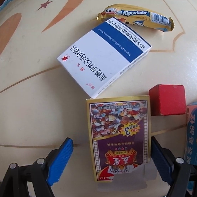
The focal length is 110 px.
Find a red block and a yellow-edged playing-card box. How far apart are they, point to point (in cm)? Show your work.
Red block: at (168, 98), depth ≈ 8.9 cm
Yellow-edged playing-card box: at (120, 136), depth ≈ 9.9 cm
Difference across the image ≈ 5.5 cm
Depth difference = 9.9 - 8.9 = 1.0 cm
Total distance = sqrt(difference across the image^2 + depth difference^2) = sqrt(5.5^2 + 1.0^2) = 5.6 cm
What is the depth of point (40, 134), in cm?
12.3
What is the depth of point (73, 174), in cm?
12.3
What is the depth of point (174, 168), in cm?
6.4
